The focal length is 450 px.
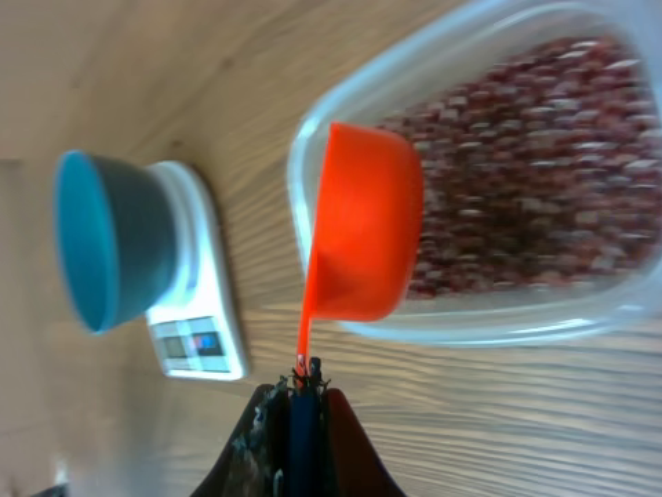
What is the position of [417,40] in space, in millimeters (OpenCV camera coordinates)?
(33, -80, 172)

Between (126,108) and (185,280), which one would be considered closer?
(185,280)

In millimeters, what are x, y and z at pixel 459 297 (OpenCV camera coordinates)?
(61, 23, 215)

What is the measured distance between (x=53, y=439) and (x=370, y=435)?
1.03 m

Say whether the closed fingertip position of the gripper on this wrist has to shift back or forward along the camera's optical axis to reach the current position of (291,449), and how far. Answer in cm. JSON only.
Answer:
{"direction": "back", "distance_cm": 2.1}

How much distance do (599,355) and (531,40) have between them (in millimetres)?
138

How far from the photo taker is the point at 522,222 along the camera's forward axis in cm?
19.5

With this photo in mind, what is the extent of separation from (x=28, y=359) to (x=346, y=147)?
3.777ft

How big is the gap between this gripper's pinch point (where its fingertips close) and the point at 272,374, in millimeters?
301

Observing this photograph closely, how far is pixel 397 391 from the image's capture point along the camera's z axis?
0.948ft

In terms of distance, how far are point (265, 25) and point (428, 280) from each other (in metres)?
0.24

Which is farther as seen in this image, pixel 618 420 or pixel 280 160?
pixel 280 160

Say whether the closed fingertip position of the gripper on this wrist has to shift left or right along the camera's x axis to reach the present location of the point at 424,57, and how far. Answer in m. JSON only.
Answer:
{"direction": "right", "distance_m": 0.040}

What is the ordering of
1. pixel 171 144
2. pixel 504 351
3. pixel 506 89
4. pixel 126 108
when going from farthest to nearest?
pixel 126 108 → pixel 171 144 → pixel 504 351 → pixel 506 89

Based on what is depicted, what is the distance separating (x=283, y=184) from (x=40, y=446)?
1032mm

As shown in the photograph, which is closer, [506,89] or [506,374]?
[506,89]

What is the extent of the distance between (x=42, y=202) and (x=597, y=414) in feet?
3.27

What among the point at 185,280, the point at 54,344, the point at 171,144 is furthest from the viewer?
the point at 54,344

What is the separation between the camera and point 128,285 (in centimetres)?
35.5

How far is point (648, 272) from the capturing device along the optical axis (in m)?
0.15

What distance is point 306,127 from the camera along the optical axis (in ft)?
0.71

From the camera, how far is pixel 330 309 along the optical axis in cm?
12.7

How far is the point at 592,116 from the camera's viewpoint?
0.16m

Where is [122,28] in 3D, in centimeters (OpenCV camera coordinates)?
(-25.6, -26.9, 53.2)

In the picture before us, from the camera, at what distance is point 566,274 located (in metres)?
0.18

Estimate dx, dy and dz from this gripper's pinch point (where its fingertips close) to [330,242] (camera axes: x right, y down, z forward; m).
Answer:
(0.004, -0.036, 0.026)

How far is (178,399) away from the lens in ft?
1.72
